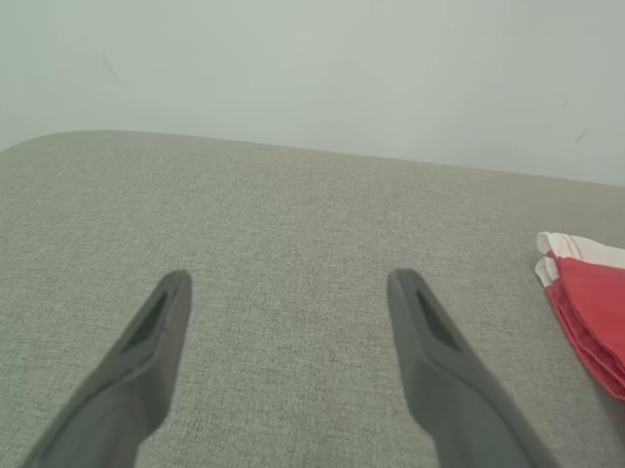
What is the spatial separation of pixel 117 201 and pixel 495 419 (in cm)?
33.1

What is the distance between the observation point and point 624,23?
0.56 m

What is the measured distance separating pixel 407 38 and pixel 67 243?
0.45 metres

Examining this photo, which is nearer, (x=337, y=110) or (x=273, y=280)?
(x=273, y=280)

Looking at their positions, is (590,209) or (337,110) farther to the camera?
(337,110)

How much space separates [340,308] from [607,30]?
20.08 inches

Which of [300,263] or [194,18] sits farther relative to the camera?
[194,18]

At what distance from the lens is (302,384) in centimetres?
21.8

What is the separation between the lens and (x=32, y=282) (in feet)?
0.87

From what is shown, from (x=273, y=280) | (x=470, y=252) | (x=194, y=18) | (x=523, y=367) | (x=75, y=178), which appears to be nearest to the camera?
(x=523, y=367)

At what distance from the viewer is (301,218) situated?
34.0 cm

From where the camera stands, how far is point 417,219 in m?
0.35

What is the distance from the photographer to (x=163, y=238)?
310mm

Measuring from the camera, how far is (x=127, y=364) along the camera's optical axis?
7.8 centimetres

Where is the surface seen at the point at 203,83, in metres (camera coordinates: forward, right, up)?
(0.625, -0.137, 0.190)

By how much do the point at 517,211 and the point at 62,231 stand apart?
0.33 m

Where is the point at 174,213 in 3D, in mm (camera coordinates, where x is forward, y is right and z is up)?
(339, -96, 14)

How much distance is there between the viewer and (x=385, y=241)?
1.049 feet

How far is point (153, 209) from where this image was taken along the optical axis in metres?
0.34

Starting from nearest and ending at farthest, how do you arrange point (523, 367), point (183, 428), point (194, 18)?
point (183, 428) < point (523, 367) < point (194, 18)

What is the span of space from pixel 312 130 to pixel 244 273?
1.297 feet

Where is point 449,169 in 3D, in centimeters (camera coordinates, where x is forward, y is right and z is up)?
(45.8, 12.5, 5.7)

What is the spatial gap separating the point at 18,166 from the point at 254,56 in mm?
310
